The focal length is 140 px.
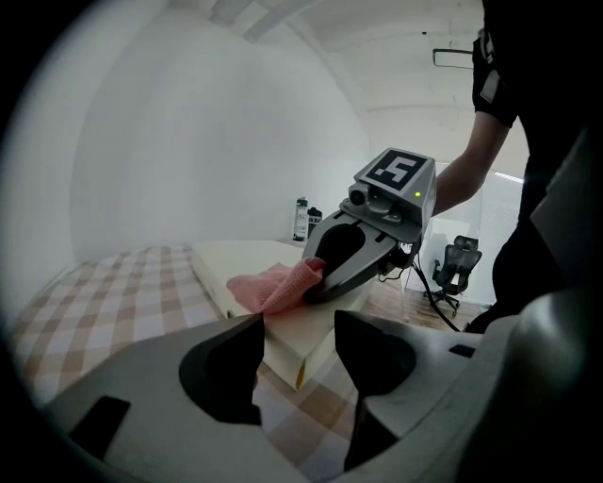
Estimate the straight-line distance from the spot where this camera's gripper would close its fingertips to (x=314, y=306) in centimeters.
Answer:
2.7

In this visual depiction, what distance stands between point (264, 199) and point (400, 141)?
105.92 inches

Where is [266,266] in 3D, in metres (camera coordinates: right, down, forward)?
(-0.053, 0.039, 0.205)

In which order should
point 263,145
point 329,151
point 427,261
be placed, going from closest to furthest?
point 263,145 < point 329,151 < point 427,261

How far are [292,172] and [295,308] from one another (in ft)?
2.852

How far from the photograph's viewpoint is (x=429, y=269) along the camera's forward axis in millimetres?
2028

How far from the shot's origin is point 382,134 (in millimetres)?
1932

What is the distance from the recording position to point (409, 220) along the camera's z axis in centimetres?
12.5

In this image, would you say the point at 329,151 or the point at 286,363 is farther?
the point at 329,151

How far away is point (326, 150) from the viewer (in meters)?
1.062

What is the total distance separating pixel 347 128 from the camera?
126.4 centimetres

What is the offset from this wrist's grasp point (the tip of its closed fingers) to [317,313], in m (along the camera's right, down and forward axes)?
(0.007, 0.017, 0.018)

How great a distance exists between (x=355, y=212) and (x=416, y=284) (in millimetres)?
2973

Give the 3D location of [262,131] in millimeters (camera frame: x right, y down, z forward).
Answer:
(-203, -559, 612)

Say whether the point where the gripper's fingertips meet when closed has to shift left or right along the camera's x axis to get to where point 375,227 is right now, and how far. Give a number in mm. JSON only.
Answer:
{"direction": "right", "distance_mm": 69}

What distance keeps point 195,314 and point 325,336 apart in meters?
0.190

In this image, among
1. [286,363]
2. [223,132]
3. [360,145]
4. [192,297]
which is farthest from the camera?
[360,145]

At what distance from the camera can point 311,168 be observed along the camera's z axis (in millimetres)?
966

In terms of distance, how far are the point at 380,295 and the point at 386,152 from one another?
0.917ft

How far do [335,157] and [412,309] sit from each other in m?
2.179

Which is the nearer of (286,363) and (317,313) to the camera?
(286,363)

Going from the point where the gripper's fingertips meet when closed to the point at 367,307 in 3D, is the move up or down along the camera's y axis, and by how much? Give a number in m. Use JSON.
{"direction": "down", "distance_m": 0.072}

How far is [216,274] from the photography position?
179 mm

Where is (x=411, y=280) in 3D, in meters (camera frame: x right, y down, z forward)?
(2.018, 0.745, 2.198)

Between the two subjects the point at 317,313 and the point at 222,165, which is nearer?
the point at 317,313

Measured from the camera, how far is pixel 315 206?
3.613ft

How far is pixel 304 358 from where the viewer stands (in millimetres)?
79
